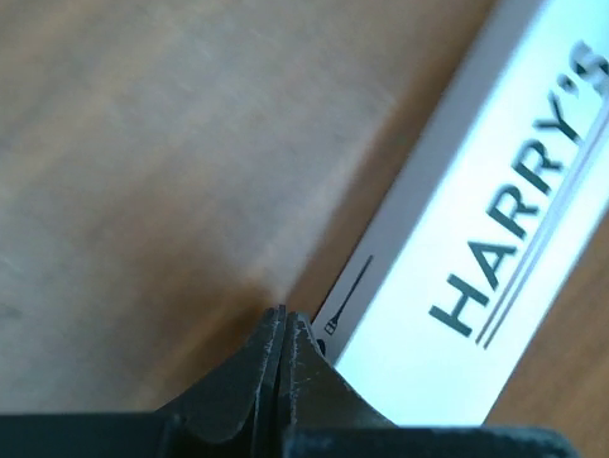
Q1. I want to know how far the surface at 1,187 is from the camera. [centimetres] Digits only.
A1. 13.8

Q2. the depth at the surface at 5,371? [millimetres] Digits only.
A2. 142

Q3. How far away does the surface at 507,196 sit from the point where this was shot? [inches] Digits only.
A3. 5.6

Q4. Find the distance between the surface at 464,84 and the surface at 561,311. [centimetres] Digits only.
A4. 10.3

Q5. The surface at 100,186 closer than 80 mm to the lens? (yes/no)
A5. No

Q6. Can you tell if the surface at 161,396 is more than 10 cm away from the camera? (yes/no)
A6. Yes

